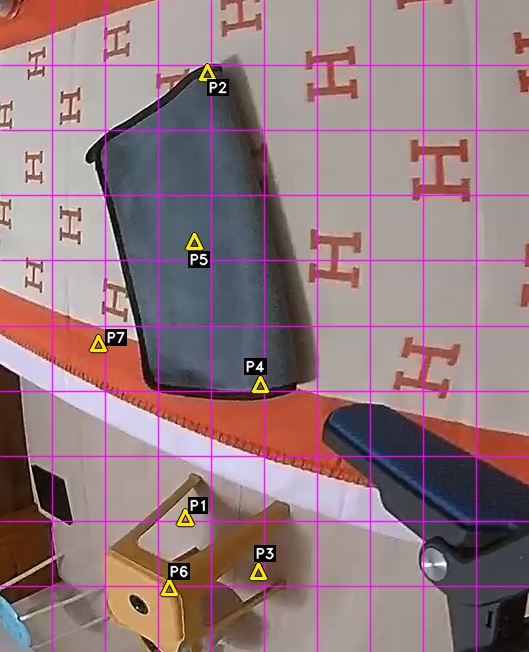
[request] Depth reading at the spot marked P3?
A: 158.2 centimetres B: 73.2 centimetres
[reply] A: 158.2 centimetres
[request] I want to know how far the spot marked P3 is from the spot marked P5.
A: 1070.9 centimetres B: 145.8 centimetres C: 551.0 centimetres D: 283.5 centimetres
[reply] B: 145.8 centimetres
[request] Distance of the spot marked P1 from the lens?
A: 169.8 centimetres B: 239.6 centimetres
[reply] A: 169.8 centimetres
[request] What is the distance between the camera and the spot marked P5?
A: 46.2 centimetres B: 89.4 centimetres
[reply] A: 46.2 centimetres
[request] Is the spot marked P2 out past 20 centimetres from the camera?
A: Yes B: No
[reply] A: Yes
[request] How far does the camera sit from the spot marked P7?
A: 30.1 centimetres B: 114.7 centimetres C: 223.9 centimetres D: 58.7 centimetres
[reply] D: 58.7 centimetres
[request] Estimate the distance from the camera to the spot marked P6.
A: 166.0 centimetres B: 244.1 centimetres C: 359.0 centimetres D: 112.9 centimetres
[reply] D: 112.9 centimetres
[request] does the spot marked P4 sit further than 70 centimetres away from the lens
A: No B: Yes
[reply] A: No
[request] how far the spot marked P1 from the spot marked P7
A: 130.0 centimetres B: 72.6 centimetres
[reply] A: 130.0 centimetres
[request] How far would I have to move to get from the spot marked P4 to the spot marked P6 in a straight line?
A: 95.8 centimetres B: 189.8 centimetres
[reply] A: 95.8 centimetres
